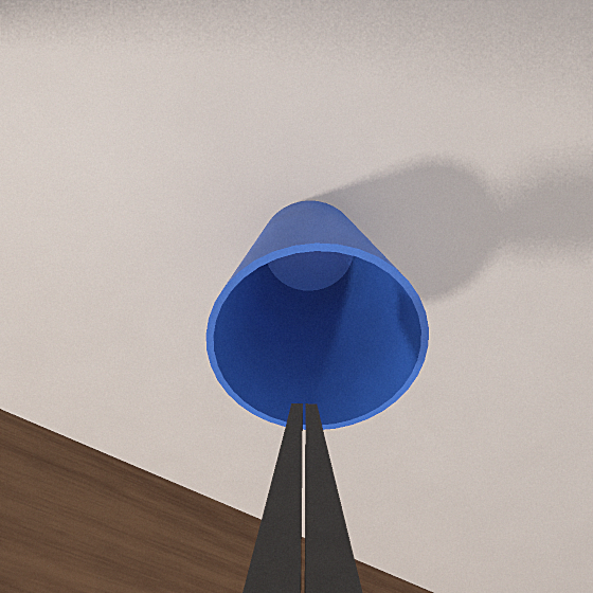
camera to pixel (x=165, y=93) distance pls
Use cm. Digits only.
22.8
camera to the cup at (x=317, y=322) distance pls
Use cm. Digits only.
24.9
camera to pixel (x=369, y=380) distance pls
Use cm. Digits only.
19.7
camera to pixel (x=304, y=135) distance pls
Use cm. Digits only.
23.7
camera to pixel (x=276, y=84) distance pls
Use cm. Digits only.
22.6
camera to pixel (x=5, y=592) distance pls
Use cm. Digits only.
45.0
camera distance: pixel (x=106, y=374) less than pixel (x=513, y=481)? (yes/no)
yes
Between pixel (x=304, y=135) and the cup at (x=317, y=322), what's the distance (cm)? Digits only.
10.9
